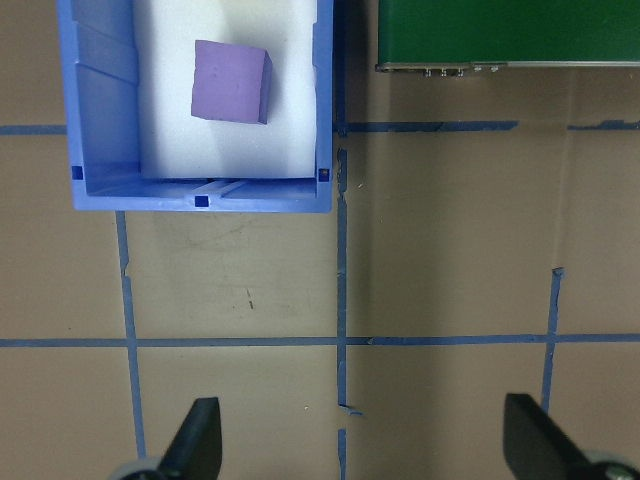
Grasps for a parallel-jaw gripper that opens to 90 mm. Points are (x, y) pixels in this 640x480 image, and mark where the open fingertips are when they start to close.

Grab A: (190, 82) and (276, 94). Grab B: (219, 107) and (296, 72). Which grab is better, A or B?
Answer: A

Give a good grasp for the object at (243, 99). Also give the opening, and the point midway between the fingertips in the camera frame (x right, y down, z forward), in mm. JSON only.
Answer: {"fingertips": [[189, 81], [277, 94]], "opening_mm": 80, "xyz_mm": [-82, -139, 422]}

